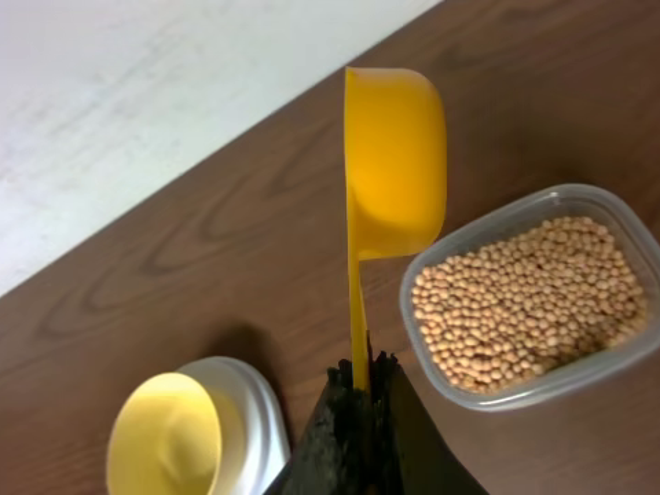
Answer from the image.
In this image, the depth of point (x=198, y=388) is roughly 37.4 centimetres.
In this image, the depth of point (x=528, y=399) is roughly 25.9 centimetres.
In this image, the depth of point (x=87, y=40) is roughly 42.3 centimetres.
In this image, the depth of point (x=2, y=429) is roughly 59.5 centimetres.
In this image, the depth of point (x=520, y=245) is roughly 31.1 centimetres.
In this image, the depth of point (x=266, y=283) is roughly 47.1 centimetres.
